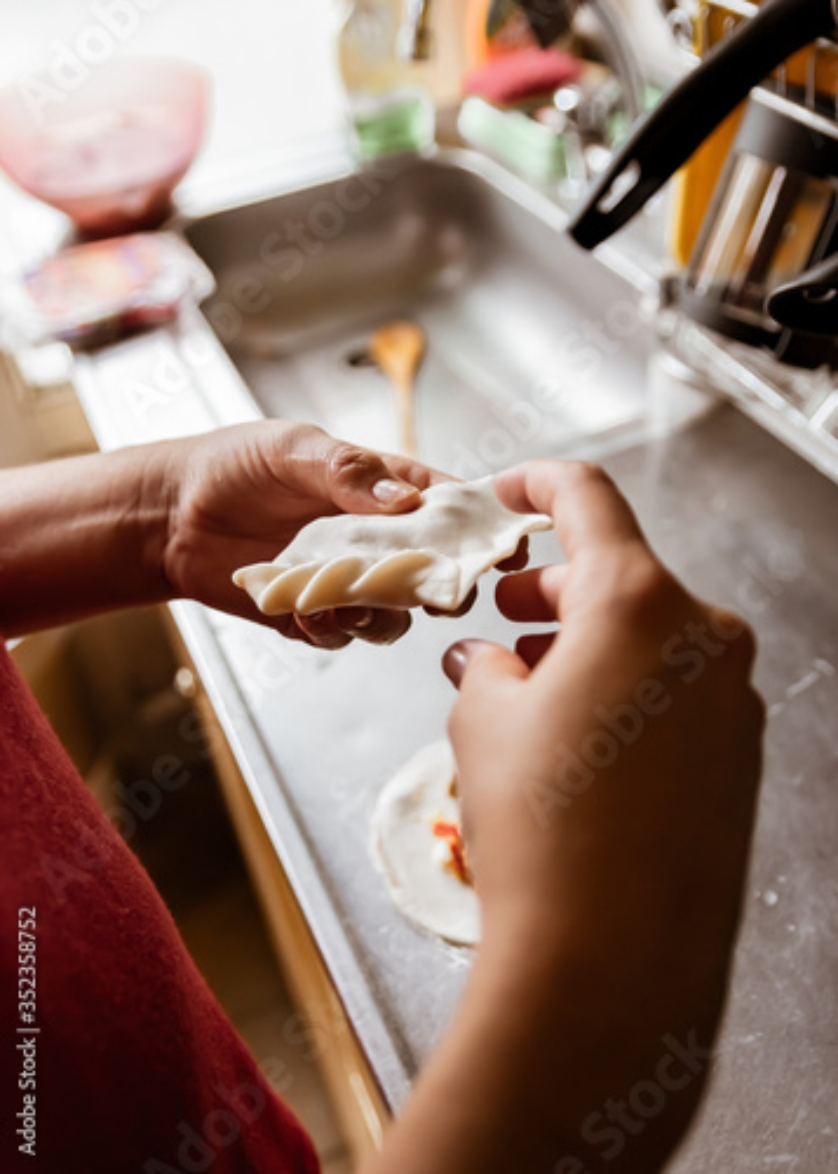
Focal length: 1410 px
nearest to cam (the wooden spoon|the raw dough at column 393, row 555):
raw dough
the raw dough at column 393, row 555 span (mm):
124
